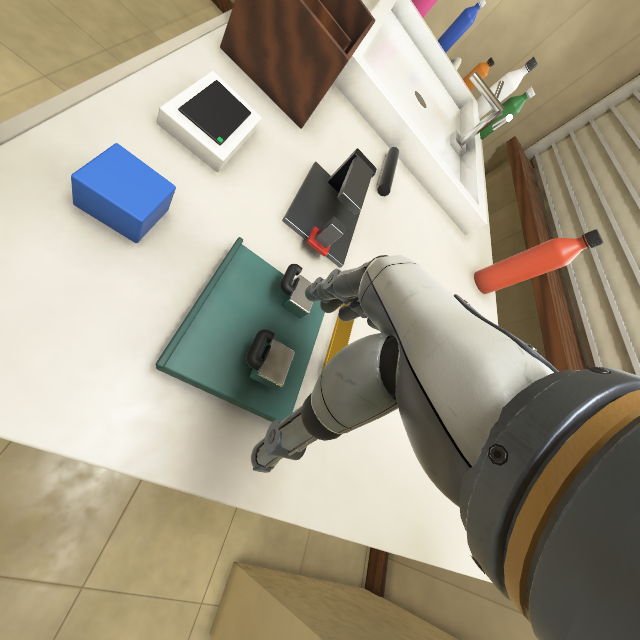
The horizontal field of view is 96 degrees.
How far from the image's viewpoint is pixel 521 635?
2.655ft

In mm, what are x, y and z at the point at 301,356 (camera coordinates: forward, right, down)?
(288, -19, 37)

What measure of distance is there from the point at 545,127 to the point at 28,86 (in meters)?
2.62

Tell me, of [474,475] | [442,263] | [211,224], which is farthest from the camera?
[442,263]

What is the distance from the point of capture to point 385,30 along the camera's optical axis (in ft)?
2.73

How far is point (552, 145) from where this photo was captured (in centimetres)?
173.3

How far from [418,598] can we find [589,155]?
222.2 cm

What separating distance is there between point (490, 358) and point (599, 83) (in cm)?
254.5

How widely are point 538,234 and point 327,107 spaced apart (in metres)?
1.25

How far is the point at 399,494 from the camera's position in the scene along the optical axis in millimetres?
334

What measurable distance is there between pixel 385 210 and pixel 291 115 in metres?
0.21

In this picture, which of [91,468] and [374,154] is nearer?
[374,154]

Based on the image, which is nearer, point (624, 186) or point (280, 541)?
point (280, 541)

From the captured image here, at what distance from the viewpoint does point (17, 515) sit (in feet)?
2.29

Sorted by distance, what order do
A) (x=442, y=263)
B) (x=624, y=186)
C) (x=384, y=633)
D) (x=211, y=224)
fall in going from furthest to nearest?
1. (x=624, y=186)
2. (x=384, y=633)
3. (x=442, y=263)
4. (x=211, y=224)

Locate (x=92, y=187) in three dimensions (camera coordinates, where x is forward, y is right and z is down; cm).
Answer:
(20.3, -16.2, -9.4)

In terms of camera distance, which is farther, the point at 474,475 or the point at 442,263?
the point at 442,263

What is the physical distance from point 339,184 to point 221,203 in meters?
0.19

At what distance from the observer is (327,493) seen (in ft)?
0.92

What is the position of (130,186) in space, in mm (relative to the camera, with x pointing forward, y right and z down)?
(219, -146, -103)

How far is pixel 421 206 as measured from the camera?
2.036ft

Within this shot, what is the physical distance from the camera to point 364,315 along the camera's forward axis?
221 millimetres

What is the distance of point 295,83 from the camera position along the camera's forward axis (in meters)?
0.39
